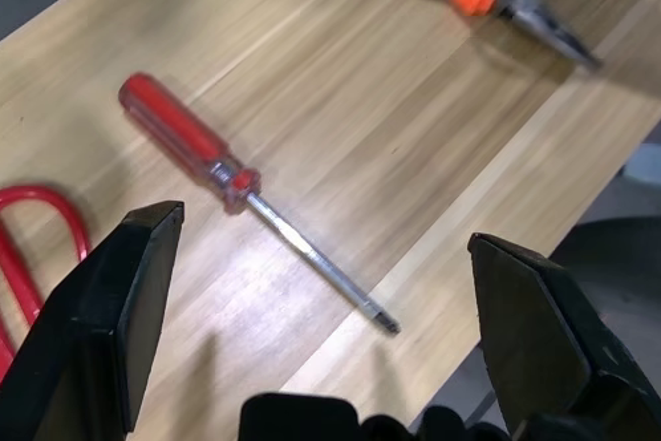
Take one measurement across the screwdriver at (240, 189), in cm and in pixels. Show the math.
True size ≈ 17.2 cm
Opposite edges: (129, 79), (376, 324)
Size in the image = sqrt((376 - 129)^2 + (324 - 79)^2) = 348 px
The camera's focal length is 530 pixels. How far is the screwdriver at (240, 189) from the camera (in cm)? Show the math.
Depth = focal length * true size / size in the image = 530 * 17.2 / 348 = 26.2 cm
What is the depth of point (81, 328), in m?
0.08
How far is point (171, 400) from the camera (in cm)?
23.4
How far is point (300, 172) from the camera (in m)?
0.27
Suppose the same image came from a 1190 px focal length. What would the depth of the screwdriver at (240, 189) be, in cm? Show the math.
Depth = focal length * true size / size in the image = 1190 * 17.2 / 348 = 58.8 cm
